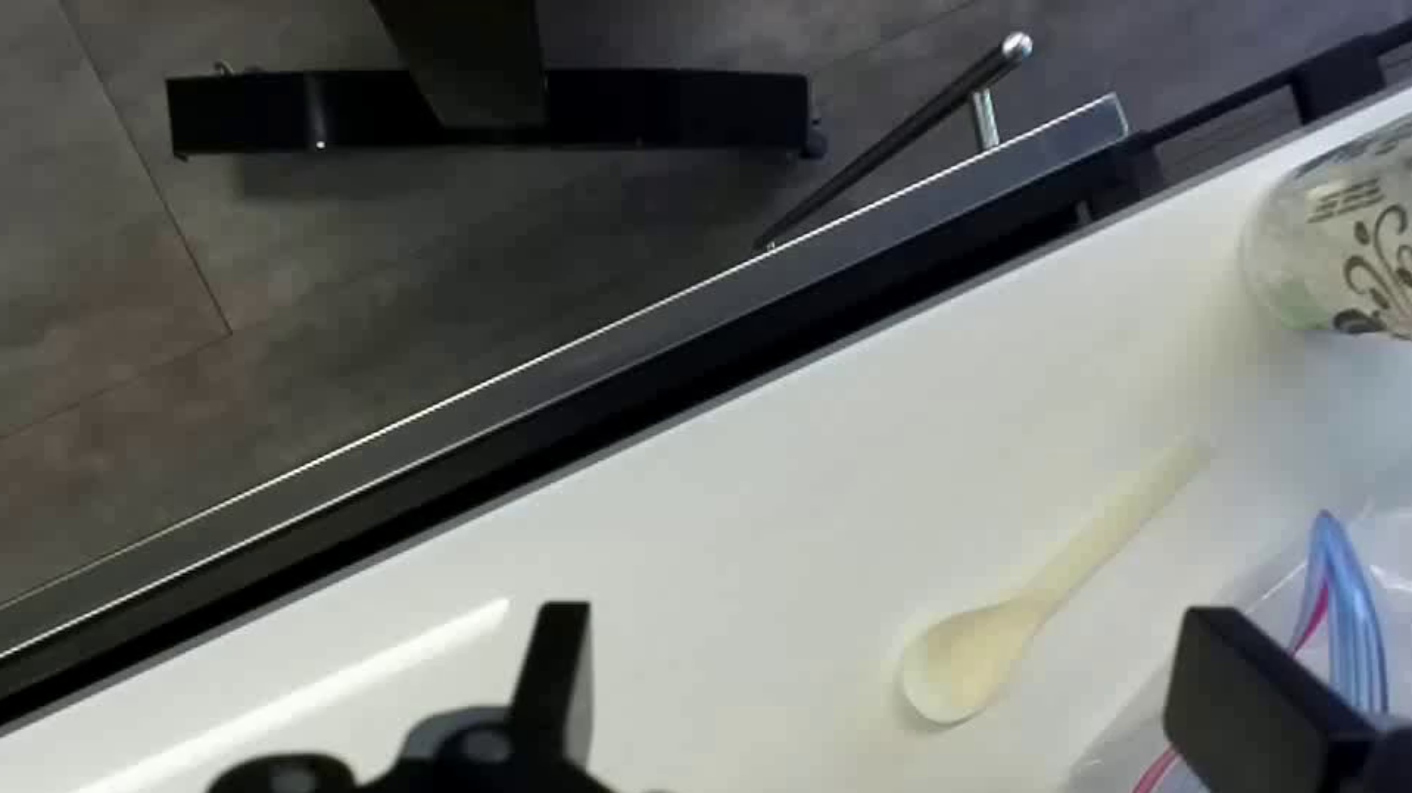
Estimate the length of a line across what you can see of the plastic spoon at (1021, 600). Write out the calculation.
Actual size ≈ 13.5 cm
Opposite edges: (914, 708), (1177, 445)
Size in the image = √((1177 - 914)² + (708 - 445)²) = 372 px
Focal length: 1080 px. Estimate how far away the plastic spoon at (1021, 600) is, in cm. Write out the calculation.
Depth = focal length × actual size / size in the image = 1080 × 13.5 / 372 = 39.2 cm
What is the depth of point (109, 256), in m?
1.135
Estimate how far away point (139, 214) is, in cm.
113.2
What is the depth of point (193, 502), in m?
1.176
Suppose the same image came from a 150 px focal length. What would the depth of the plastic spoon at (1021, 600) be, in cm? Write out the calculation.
Depth = focal length × actual size / size in the image = 150 × 13.5 / 372 = 5.4 cm
